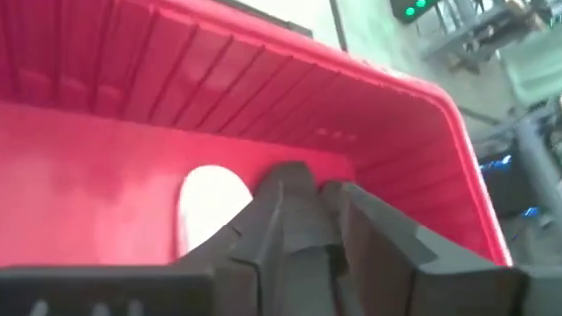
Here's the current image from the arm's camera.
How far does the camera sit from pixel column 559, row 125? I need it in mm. The estimated depth of pixel column 559, row 125 from the camera is 2663 mm.
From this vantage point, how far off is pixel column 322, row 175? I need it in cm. The camera sees pixel column 322, row 175 at a depth of 53.4 cm.
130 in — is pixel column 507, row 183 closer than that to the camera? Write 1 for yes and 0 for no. 1
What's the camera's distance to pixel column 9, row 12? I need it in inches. The camera sees pixel column 9, row 12 at a depth of 8.8 in.
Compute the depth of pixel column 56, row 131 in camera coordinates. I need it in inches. Looking through the camera, pixel column 56, row 131 is about 13.4 in away.
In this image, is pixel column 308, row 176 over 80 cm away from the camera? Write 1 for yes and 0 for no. 0
